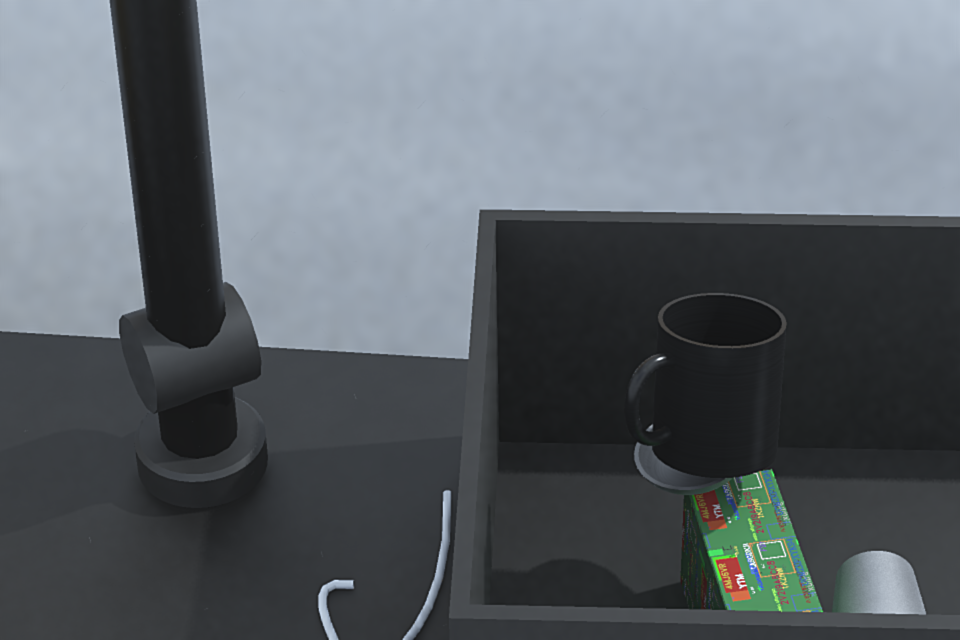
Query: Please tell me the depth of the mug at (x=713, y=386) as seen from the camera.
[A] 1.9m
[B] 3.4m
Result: [A]
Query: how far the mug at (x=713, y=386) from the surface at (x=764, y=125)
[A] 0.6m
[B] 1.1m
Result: [A]
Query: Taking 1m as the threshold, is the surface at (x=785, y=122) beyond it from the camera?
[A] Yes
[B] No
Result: [A]
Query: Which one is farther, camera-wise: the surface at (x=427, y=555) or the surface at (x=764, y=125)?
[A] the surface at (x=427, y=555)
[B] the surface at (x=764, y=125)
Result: [B]
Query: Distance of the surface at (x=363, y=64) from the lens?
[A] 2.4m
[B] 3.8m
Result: [A]
